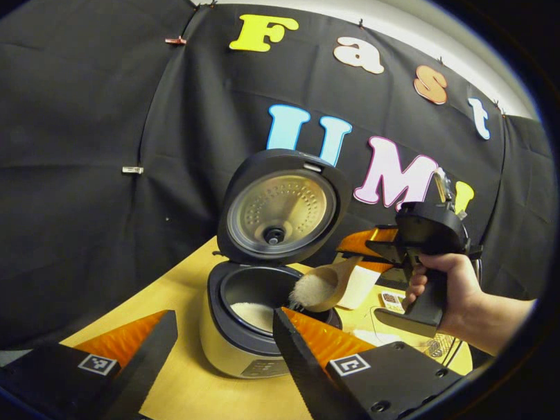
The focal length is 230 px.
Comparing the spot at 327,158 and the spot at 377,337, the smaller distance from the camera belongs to the spot at 377,337.
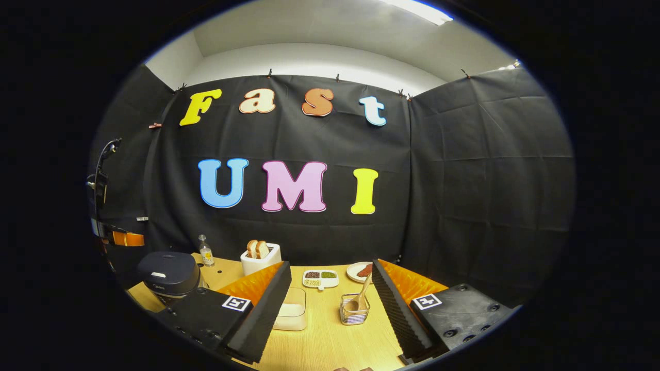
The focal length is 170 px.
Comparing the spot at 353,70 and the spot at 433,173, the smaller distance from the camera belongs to the spot at 433,173.
